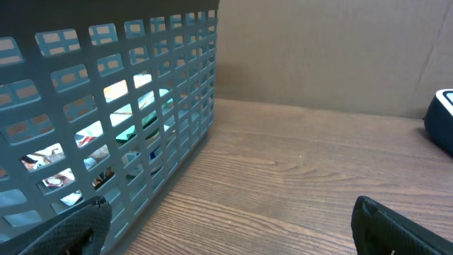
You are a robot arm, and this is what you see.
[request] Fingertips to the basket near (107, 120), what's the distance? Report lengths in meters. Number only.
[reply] 0.149
